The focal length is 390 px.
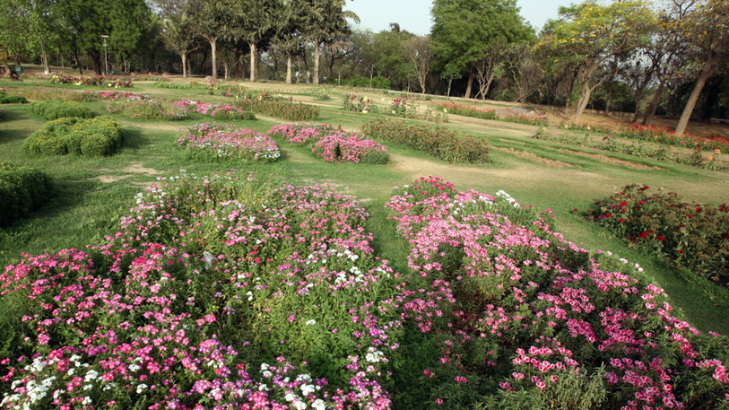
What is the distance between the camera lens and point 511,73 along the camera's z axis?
4076cm

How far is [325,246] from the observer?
456 cm

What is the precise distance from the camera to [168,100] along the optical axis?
16.5 m

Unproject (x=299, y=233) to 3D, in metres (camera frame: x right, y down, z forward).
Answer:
(-0.85, 0.37, 5.09)

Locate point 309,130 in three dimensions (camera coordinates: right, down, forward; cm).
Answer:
(-167, -227, 1164)

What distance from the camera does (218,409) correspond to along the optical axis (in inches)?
92.6

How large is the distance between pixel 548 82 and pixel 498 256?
40.4m

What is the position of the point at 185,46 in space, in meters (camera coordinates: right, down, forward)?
(-18.43, -16.31, 39.00)

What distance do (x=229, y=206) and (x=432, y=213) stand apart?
3099 mm

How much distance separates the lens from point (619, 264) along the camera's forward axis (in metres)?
4.60

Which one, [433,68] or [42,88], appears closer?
[42,88]

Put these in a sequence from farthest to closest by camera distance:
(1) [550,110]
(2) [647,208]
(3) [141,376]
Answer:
(1) [550,110] → (2) [647,208] → (3) [141,376]

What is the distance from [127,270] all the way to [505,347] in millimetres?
4011

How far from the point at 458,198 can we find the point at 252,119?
34.7ft

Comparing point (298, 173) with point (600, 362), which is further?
point (298, 173)

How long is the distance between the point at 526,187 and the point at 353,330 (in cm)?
735

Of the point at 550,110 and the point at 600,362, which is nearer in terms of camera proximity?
the point at 600,362

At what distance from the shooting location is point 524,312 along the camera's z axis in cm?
387

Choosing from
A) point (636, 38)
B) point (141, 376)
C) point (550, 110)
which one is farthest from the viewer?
point (550, 110)

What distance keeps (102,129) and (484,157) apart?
10.0 meters

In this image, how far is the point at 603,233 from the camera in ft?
22.9

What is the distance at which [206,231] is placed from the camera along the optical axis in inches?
187

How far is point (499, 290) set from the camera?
428 cm
